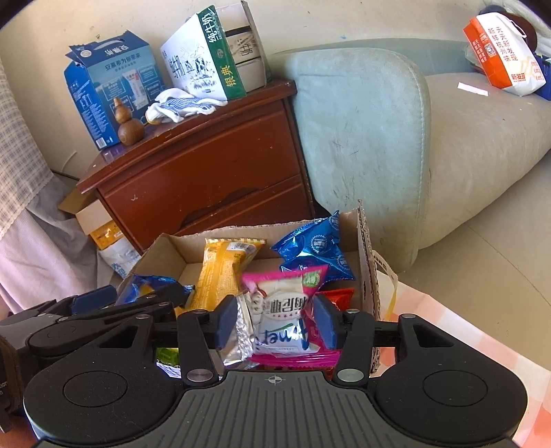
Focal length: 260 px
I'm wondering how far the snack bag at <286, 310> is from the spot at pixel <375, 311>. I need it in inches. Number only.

2.8

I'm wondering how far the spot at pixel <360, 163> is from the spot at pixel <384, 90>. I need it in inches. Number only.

5.5

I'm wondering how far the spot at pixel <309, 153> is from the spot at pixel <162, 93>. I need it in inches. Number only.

16.3

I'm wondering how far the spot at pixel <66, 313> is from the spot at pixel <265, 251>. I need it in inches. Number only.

9.8

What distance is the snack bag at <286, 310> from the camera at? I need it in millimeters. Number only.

202

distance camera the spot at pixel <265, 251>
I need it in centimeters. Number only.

33.8

